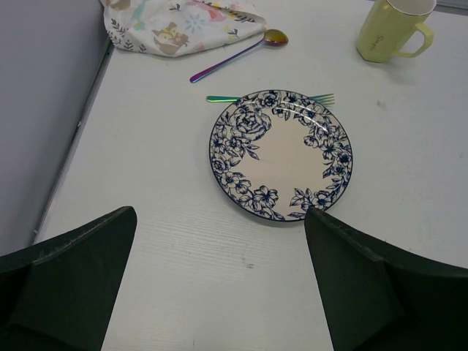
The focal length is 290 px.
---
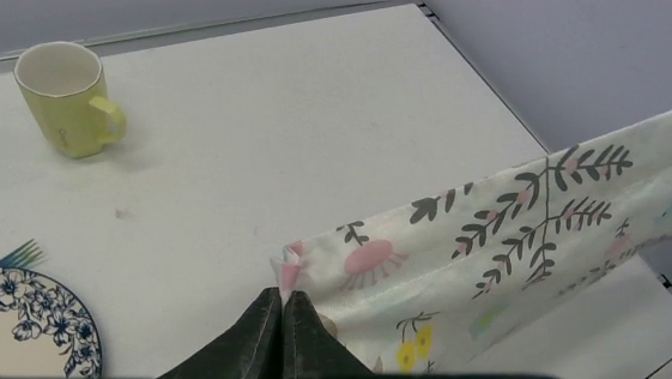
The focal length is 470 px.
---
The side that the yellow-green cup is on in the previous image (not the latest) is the right.
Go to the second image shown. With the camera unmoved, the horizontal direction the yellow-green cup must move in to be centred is right.
